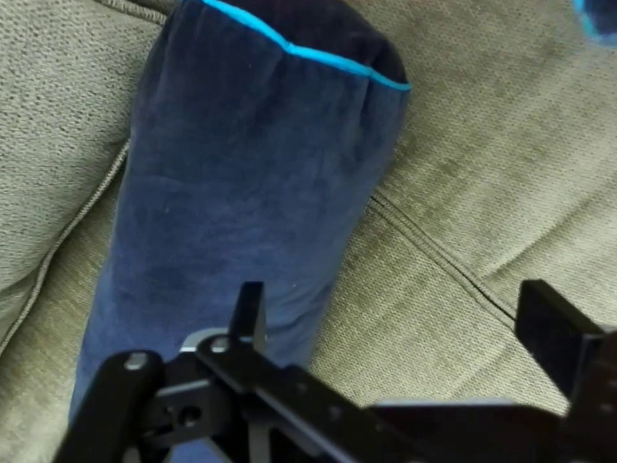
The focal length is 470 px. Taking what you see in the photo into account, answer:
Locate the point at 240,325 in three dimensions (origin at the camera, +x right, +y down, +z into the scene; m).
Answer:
(-0.018, 0.025, 0.127)

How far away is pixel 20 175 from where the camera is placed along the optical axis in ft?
0.957

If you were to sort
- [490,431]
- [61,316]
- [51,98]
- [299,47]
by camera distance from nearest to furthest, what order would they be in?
[490,431] < [299,47] < [51,98] < [61,316]

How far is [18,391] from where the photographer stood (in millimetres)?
505

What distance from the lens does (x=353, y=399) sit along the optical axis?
0.437 metres

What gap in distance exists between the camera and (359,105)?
24.0 centimetres

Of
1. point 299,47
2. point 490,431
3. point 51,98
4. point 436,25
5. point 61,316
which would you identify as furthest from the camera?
point 61,316

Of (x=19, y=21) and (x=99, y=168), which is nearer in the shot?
(x=19, y=21)

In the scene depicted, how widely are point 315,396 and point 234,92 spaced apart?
0.165 m

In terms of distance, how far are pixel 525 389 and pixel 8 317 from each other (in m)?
0.453

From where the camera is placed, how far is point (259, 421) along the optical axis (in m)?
0.093

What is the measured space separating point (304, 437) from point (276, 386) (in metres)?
0.013

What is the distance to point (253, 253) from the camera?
0.797ft

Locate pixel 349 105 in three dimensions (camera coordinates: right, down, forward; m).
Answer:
(0.020, -0.062, 0.233)

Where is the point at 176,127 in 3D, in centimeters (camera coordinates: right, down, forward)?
(-6.4, -5.1, 22.9)

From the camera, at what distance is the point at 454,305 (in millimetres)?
410

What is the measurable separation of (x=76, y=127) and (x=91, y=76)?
3.4 centimetres

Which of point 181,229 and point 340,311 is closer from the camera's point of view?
point 181,229

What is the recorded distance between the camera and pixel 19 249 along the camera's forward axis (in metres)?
0.330

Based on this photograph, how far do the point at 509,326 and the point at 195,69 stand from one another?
1.097 ft

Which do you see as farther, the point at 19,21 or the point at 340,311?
the point at 340,311

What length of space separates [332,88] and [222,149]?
0.060 meters

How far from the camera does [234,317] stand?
5.12 inches
